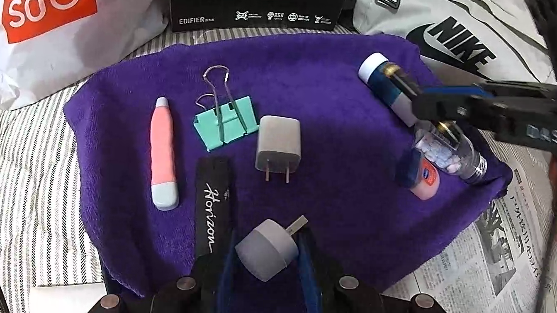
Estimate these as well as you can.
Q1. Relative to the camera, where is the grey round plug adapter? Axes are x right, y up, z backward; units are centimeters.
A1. (0.1, -3.2, -10.0)

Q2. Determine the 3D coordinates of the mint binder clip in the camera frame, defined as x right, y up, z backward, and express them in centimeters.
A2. (-2.4, 3.4, -17.3)

